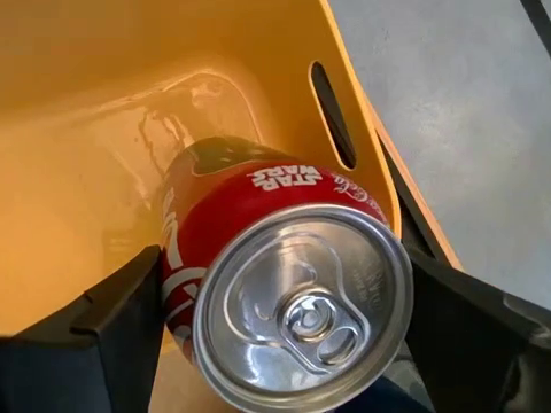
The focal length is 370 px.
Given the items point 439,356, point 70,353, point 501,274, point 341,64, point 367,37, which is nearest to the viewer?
point 70,353

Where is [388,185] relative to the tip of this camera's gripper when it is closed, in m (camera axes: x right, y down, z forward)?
(0.037, -0.026, 0.028)

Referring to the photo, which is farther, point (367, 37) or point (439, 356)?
point (367, 37)

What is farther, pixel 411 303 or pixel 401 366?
pixel 401 366

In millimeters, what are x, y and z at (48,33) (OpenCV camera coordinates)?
(-89, -68, 140)

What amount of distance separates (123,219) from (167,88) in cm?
7.4

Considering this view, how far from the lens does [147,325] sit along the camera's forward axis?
80 millimetres

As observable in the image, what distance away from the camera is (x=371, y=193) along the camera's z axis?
148mm

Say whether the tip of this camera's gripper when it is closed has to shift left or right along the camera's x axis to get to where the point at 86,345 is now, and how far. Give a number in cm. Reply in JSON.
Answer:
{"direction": "left", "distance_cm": 3.4}

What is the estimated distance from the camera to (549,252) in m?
1.344

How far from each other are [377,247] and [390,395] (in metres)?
0.123

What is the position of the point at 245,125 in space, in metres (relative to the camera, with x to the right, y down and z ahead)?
(-0.017, -0.045, 0.208)

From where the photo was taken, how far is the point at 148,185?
19.6 cm

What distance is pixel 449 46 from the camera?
4.034ft

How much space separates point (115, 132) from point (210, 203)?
0.132 metres

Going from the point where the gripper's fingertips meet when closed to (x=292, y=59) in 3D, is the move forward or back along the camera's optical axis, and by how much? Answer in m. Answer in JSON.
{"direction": "forward", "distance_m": 0.058}

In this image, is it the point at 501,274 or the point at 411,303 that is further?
the point at 501,274

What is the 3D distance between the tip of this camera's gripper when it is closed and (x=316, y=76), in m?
0.088

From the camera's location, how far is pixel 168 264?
0.089m

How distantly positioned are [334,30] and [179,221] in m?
0.093

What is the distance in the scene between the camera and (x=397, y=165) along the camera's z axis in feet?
0.695

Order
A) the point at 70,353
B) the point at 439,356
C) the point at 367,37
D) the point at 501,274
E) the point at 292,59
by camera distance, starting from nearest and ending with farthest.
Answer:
the point at 70,353 → the point at 439,356 → the point at 292,59 → the point at 367,37 → the point at 501,274

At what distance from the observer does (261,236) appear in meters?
0.080

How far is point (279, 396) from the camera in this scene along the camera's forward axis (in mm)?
89

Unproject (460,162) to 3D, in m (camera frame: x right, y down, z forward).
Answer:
(0.600, -0.144, 1.244)

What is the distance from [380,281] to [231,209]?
0.131 ft

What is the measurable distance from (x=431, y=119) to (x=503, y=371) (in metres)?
1.265
